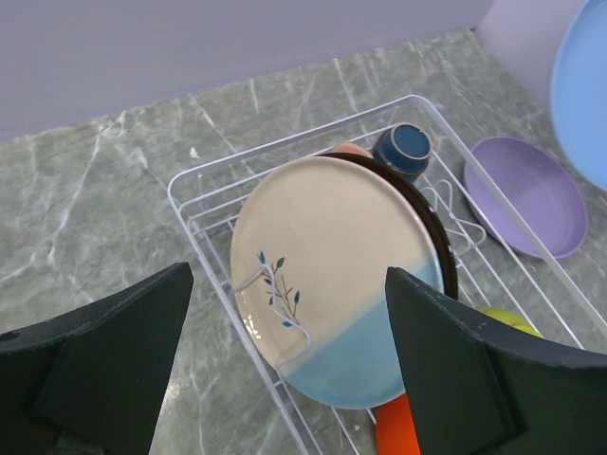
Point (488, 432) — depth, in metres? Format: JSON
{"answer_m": 0.069}

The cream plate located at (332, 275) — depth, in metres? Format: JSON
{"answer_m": 0.302}

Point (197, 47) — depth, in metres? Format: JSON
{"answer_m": 0.442}

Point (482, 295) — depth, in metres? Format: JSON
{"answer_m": 0.466}

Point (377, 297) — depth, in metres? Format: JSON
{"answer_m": 0.279}

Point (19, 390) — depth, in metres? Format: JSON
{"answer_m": 0.061}

